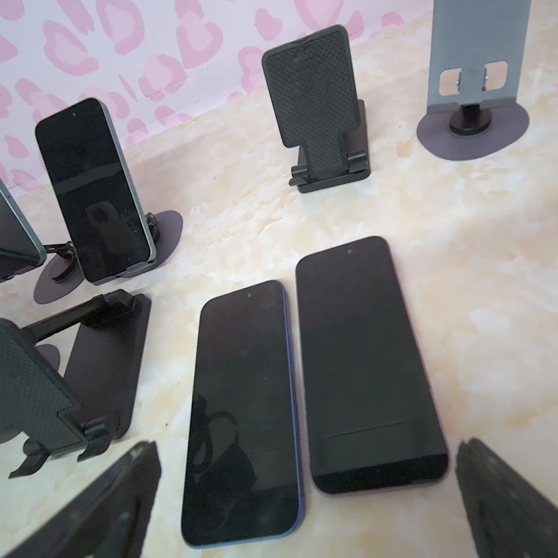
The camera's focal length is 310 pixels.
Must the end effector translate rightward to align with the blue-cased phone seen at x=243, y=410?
Nope.
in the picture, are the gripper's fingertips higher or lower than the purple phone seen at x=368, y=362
Lower.
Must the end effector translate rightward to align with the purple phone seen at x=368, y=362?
Yep.
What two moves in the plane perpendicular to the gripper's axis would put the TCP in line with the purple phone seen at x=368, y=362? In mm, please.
right by 40; down by 37
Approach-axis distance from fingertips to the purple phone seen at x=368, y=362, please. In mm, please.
83
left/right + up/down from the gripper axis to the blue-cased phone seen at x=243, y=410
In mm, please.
left by 37; down by 68
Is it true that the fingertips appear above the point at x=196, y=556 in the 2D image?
Yep.
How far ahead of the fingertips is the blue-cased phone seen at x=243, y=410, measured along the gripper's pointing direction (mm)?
78
